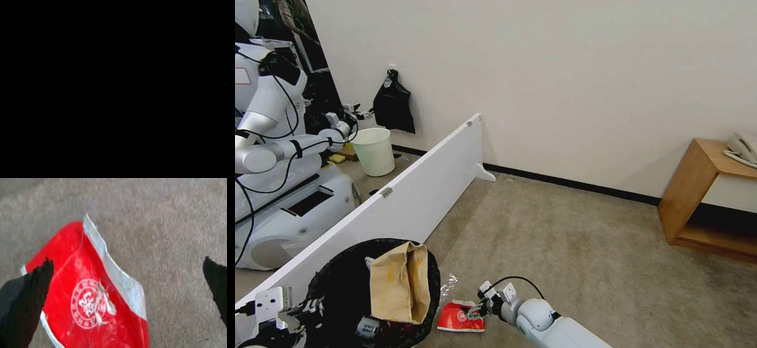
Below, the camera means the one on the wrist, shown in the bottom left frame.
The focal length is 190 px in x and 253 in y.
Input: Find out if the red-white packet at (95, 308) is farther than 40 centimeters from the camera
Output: no
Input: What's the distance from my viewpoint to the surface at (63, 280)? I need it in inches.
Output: I'd estimate 7.8 inches.
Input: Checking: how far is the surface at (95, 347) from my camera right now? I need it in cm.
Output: 17.3 centimeters, roughly.
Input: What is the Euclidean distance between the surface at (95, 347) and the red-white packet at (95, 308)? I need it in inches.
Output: I'd say 1.1 inches.
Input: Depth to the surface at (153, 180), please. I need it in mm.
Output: Around 288 millimeters.
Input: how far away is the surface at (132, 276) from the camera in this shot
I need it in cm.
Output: Estimated at 22.8 centimeters.
